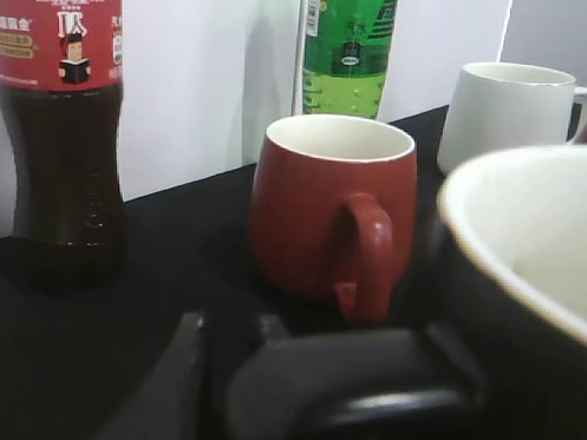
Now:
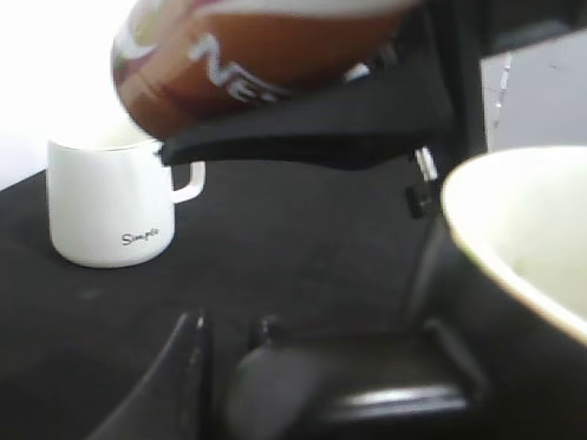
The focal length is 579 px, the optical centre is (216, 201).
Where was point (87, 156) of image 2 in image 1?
[510, 86]
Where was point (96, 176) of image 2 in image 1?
[513, 105]
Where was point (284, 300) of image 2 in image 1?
out of view
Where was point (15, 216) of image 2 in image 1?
hidden
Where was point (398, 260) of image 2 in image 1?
out of view
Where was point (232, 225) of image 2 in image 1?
out of view
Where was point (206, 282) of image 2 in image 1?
out of view
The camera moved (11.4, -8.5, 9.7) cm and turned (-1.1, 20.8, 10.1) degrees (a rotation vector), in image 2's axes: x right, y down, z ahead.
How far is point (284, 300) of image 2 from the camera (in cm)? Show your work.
Match in image 1: out of view, so can't triangulate
Depth by eye: about 37.1 cm
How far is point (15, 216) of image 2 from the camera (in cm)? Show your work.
Match in image 1: hidden, so can't triangulate
Depth by eye: about 47.0 cm
